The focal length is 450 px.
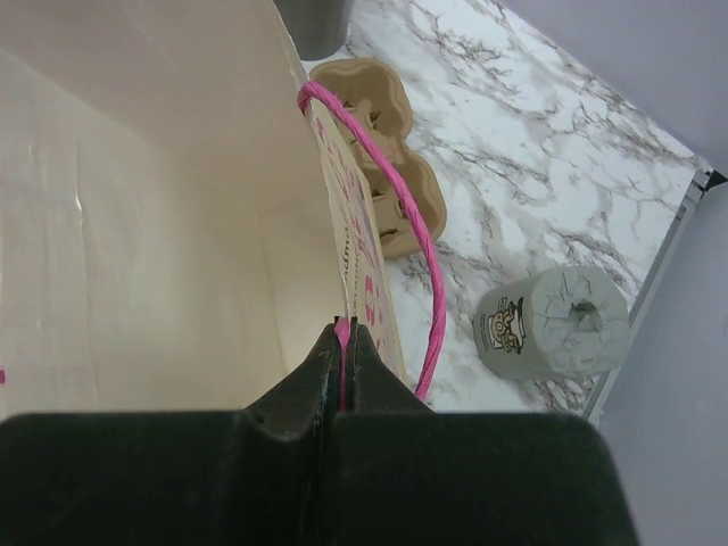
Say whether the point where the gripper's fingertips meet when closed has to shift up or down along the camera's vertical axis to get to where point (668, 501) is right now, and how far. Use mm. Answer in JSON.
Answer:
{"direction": "down", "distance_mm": 192}

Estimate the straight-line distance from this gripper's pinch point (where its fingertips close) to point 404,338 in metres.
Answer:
0.332

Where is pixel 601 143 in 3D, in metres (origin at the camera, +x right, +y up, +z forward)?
(0.311, 0.175, 0.589)

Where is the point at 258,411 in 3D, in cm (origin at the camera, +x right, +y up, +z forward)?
(-1.9, -2.4, 7.9)

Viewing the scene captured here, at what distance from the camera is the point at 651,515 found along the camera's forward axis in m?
0.420

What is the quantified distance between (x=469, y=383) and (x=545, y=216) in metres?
0.227

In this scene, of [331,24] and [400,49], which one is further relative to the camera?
[400,49]

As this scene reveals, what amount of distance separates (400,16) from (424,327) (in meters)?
0.397

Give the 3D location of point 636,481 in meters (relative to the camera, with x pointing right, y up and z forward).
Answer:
(0.277, -0.212, 0.454)

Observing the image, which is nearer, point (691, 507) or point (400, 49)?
point (691, 507)

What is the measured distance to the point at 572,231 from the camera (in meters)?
0.549

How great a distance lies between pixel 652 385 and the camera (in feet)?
1.647

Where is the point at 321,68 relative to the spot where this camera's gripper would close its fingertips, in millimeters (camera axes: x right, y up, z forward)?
(-41, 231, 306)

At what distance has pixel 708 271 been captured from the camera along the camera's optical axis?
540 mm

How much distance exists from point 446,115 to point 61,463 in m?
0.571

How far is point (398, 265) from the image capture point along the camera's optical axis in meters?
0.493

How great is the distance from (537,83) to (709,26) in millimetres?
185

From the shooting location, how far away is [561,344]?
0.384 meters

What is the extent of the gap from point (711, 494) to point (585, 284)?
20.9cm

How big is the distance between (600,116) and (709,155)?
17.1 centimetres

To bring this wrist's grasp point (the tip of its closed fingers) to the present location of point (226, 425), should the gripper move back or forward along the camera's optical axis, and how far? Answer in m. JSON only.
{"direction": "back", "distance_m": 0.114}

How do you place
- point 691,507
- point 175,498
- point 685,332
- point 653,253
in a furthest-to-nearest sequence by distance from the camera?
point 653,253, point 685,332, point 691,507, point 175,498

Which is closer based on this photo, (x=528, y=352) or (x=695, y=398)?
(x=528, y=352)

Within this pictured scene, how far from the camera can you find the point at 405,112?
1.525 ft

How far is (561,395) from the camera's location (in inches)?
19.67

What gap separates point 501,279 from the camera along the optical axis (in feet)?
1.691

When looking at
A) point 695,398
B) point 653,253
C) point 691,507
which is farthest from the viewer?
point 653,253
